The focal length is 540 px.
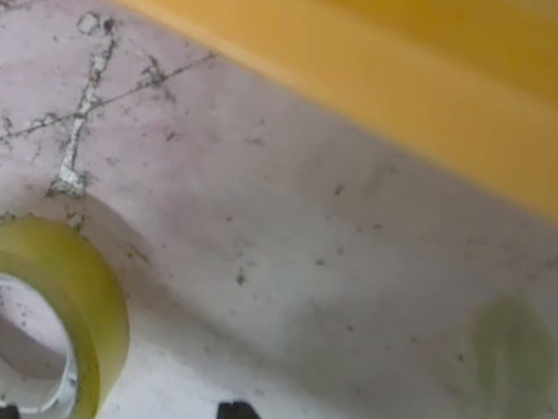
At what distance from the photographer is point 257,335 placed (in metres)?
0.119

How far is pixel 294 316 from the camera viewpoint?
0.383ft

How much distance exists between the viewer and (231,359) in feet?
0.397

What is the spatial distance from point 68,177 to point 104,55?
0.088 ft

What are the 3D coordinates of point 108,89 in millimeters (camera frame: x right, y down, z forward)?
(-34, -23, 106)

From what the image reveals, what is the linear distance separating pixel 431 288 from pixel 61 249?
0.229 ft

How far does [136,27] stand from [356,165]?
0.048m

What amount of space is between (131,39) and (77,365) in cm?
6.1

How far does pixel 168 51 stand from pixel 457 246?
0.061 m

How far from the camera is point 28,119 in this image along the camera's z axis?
4.29 inches

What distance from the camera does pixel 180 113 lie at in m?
0.106

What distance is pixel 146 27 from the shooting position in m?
0.102

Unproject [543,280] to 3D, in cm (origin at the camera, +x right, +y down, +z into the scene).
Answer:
(4.1, 1.0, 11.0)

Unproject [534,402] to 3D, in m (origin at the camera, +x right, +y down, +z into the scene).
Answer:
(0.041, 0.030, 0.117)

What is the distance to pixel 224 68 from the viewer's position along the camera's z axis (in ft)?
0.338

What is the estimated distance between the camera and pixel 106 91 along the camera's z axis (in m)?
0.106

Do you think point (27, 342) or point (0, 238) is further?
point (27, 342)

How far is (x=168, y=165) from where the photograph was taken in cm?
11.0

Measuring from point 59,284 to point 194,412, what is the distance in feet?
0.140

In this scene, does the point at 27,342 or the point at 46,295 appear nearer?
the point at 46,295
